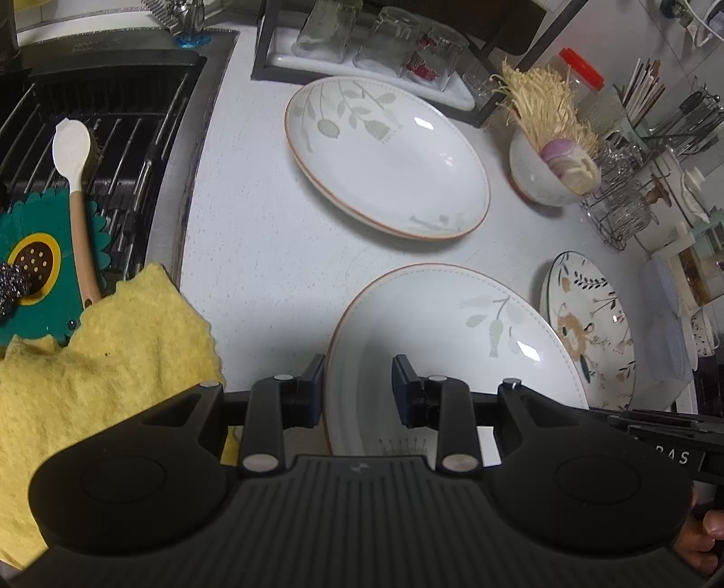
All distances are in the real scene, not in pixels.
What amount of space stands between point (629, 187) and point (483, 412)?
496 millimetres

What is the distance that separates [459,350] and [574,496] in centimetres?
17.5

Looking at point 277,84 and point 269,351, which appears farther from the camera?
point 277,84

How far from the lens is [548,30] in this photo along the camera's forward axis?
0.834ft

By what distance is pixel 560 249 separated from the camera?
357 mm

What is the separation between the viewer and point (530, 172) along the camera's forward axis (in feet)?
1.041

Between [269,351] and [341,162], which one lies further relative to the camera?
[341,162]

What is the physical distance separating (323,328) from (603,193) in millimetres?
486

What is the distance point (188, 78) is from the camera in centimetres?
26.4

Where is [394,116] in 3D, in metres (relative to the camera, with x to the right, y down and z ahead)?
(0.032, -0.166, 0.305)

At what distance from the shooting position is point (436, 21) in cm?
30.9

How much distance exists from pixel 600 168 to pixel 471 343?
0.428m

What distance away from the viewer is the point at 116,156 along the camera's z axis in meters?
0.277

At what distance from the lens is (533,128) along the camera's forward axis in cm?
29.9

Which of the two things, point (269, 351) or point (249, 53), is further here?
point (249, 53)

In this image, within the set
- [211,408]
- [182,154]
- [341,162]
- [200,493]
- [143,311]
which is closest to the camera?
[200,493]

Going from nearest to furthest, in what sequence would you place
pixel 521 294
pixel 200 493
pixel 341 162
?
pixel 200 493, pixel 341 162, pixel 521 294

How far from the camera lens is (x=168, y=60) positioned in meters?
0.250

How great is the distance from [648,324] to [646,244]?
8.63 inches

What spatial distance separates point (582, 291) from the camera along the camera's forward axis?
32.7cm

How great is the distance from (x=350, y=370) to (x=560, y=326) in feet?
0.767

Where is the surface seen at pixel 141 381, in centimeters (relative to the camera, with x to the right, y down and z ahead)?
(-11.8, 5.2, 15.0)

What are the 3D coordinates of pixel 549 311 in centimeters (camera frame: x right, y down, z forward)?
(16.4, 2.4, 26.6)
